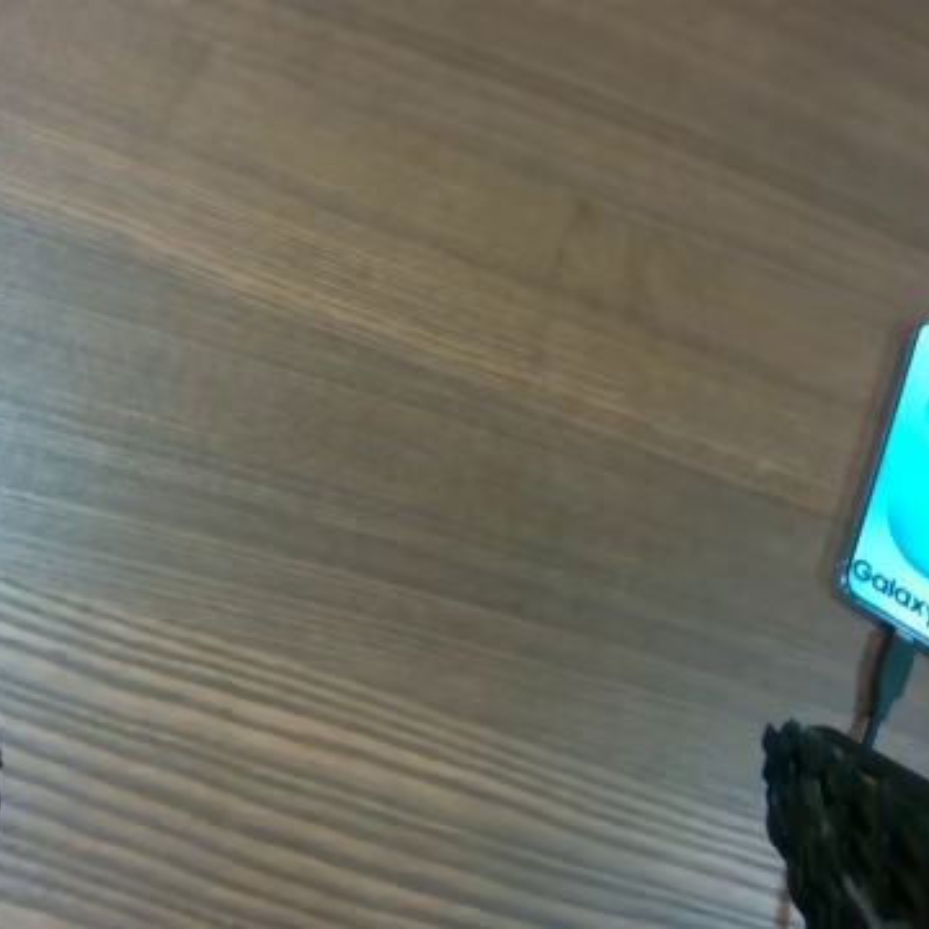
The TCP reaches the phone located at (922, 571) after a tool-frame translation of 0.214 meters right, 0.115 meters down and 0.216 meters forward.
